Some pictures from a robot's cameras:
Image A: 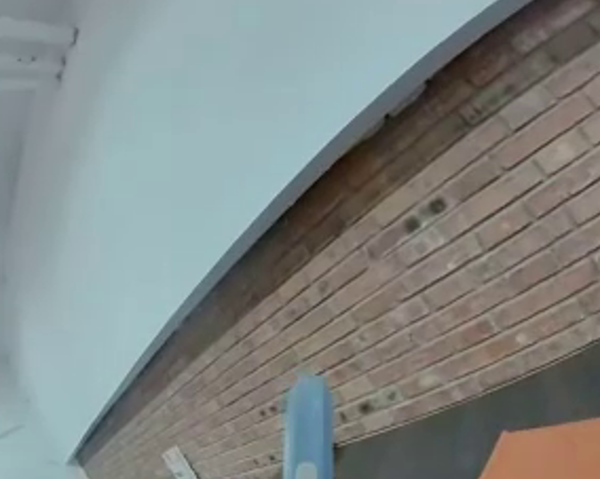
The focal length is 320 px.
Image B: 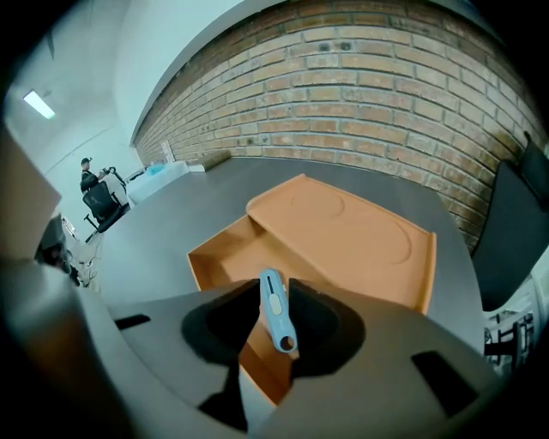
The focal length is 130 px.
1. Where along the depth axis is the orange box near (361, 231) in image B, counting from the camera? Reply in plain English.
139 mm, roughly.
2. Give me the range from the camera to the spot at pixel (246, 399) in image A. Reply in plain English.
1050 mm from the camera.
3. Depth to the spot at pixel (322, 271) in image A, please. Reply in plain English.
Roughly 851 mm from the viewpoint.
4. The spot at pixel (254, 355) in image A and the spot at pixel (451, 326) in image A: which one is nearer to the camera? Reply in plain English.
I'd say the spot at pixel (451, 326) in image A.
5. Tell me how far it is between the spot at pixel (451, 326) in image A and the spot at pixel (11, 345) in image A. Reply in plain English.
About 4334 mm.
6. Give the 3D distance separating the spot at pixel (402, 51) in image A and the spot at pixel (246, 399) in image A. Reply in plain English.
Looks like 1121 mm.
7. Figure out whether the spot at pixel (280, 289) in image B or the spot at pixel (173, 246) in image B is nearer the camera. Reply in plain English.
The spot at pixel (280, 289) in image B is in front.
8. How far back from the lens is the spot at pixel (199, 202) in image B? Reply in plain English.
The camera is 376 mm from the spot at pixel (199, 202) in image B.
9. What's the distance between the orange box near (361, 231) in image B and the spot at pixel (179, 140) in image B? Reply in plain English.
approx 1423 mm
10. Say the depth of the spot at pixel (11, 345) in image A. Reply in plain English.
Depth: 2797 mm.
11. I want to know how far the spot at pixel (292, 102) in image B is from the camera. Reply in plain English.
About 397 mm.
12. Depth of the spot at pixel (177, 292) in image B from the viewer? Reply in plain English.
168 mm or so.
